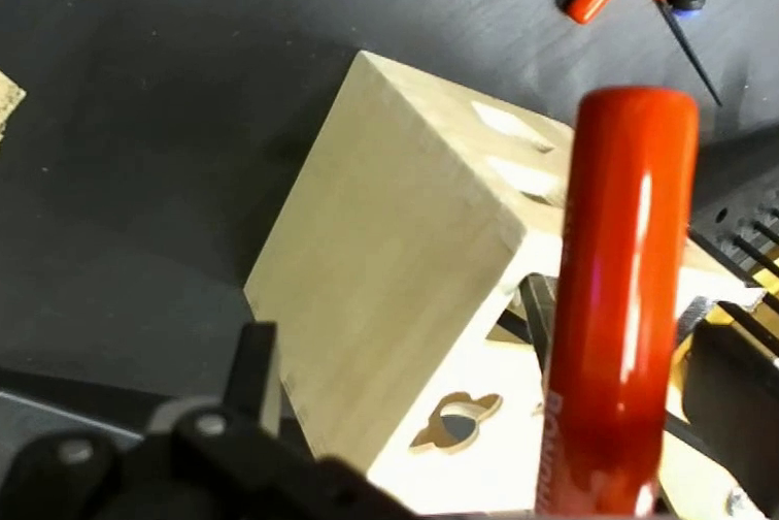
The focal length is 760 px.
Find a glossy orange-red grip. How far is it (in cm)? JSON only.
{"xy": [637, 122], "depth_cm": 11.7}
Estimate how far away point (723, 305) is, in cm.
46.9
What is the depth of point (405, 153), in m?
0.293
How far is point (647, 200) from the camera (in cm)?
11.7
